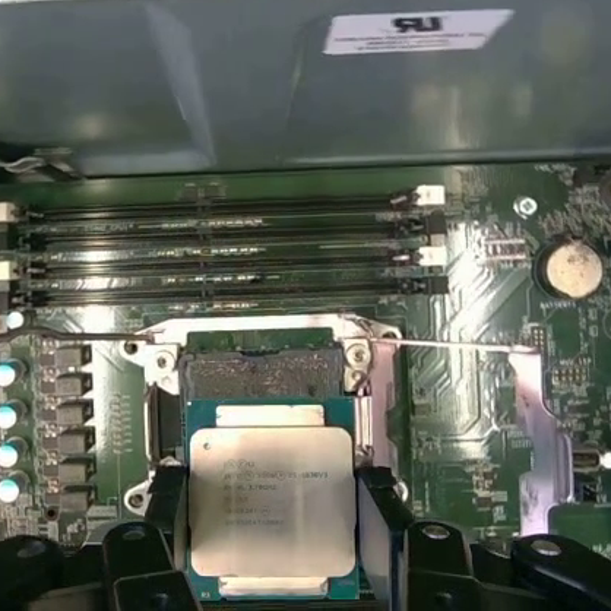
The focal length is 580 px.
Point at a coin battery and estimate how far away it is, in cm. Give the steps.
Location: (569, 266)
Opposite edges: (537, 269), (602, 269)
Apparent size = 602 - 537 = 65 px
True size ≈ 2.3 cm
Distance from the camera = focal length × true size / apparent size = 580 × 2.3 / 65 = 20.5 cm
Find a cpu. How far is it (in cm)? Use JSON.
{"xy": [272, 496], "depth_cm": 15.0}
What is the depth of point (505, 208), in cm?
21.1
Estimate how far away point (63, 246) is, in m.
0.212
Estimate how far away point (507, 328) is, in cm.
21.0
